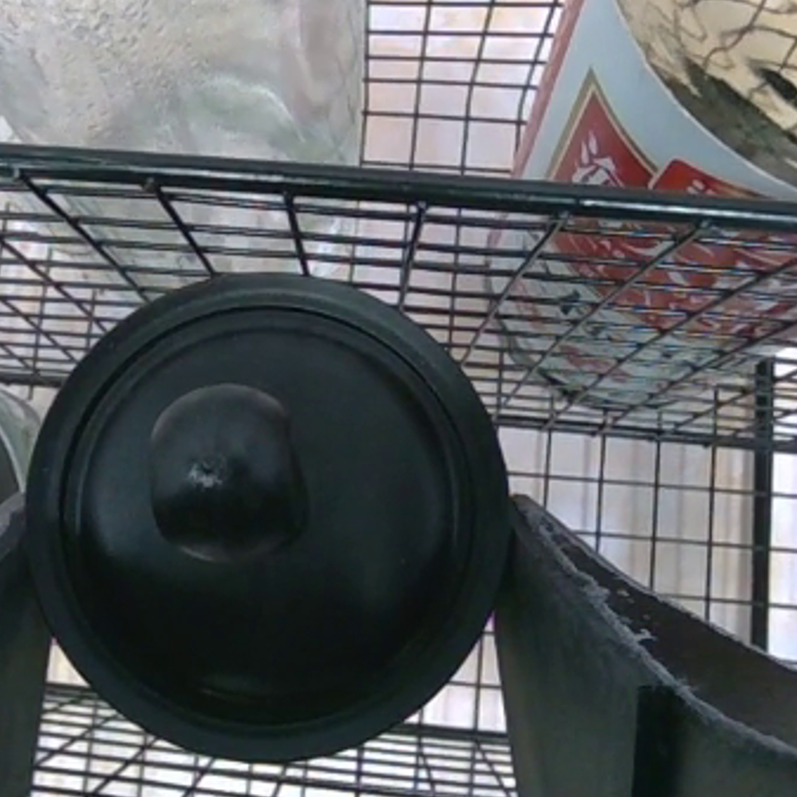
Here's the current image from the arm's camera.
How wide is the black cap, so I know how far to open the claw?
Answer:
approx. 5.5 cm
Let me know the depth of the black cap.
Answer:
approx. 10.3 cm
